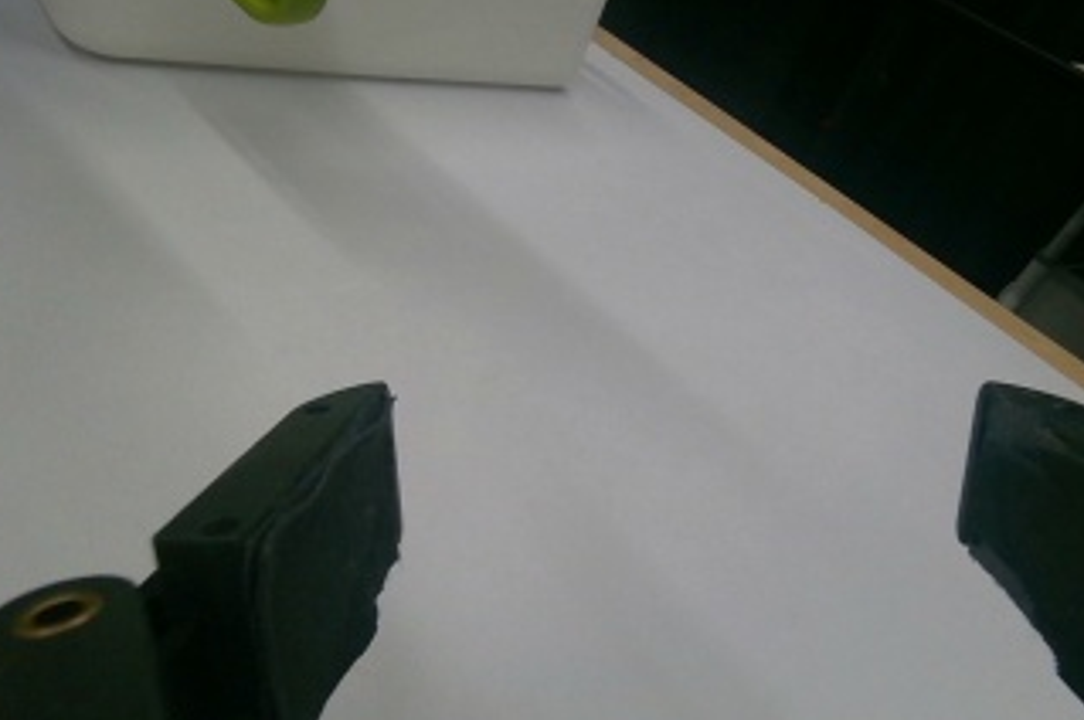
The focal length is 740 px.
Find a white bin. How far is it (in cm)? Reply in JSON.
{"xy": [406, 28], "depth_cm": 36.2}
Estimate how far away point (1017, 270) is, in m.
1.751
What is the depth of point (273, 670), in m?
0.061
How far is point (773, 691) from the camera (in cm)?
18.6
